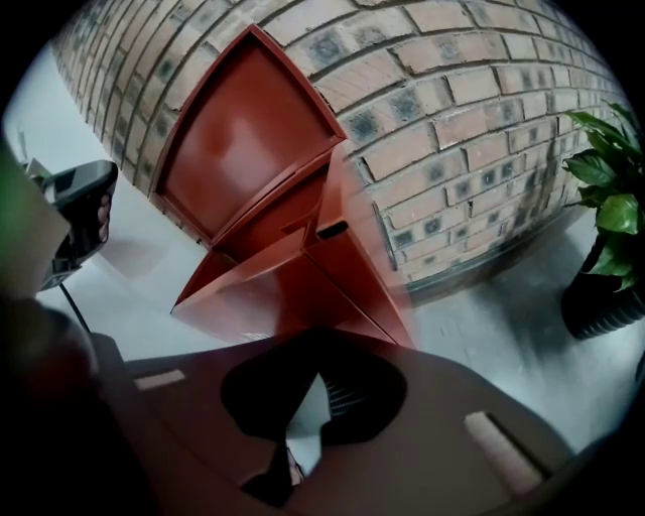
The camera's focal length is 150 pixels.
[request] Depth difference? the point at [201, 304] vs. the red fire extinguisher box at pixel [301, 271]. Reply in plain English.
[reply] The point at [201, 304] is farther by 0.060 m.
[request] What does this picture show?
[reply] It shows a wide-angle view from a gripper of an open red box by a brick wall, with a potted plant off to the right.
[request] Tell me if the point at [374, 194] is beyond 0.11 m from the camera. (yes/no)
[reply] Yes
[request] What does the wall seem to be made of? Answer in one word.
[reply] Brick
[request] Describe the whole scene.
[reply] A red box with its lid open stands on a pale grey floor against a brick wall. A leafy green plant in a dark pot is on the right, and a dark device is on the left. Part of the gripper fills the bottom of the view, and the corners of the picture are black.
